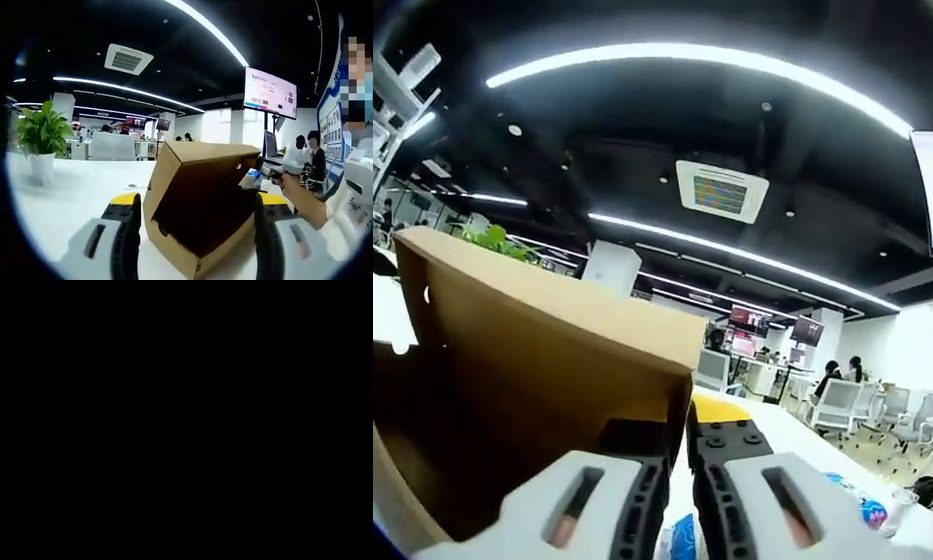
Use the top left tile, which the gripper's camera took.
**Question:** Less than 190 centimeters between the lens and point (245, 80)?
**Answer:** Yes

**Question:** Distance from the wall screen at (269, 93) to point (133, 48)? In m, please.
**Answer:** 2.239 meters

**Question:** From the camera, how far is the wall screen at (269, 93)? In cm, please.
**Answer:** 83.6 centimeters

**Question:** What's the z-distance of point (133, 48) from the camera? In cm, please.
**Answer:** 149.7 centimeters

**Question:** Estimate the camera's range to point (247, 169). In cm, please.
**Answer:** 33.9 centimeters

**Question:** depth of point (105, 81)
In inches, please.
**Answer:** 102.7 inches

